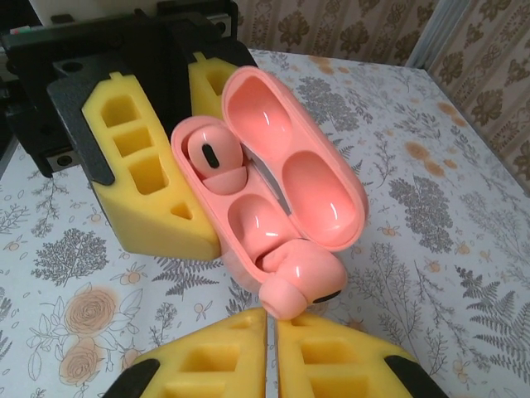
When sorting by increasing size, is it an error if the earbud at (214, 148) comes later than the salmon-pink charging case at (277, 250)?
Yes
If I'm setting the earbud at (214, 148) down, will it need less room than the salmon-pink charging case at (277, 250)?
Yes
